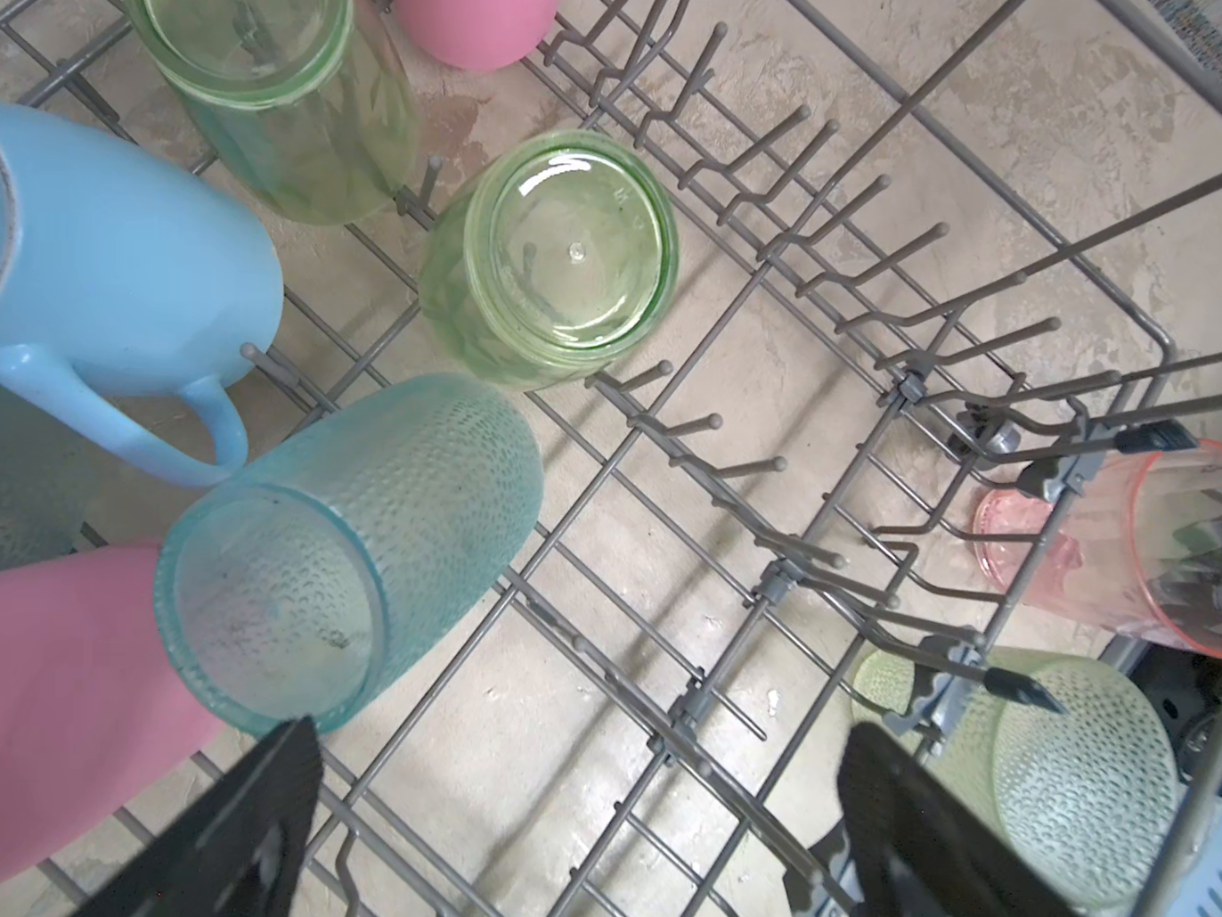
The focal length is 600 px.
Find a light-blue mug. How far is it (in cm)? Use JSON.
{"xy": [31, 225], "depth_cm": 14.7}
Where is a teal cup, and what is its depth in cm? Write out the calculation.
Position in the image: (356, 544)
Edge pixels: (272, 450), (434, 645)
Apparent size = √((434 − 272)² + (645 − 450)²) = 254 px
Real size ≈ 5.9 cm
Distance from the camera = focal length × real size ÷ apparent size = 600 × 5.9 ÷ 254 = 13.9 cm
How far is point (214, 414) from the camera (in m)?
0.230
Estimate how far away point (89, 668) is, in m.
0.158
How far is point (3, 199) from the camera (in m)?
0.144
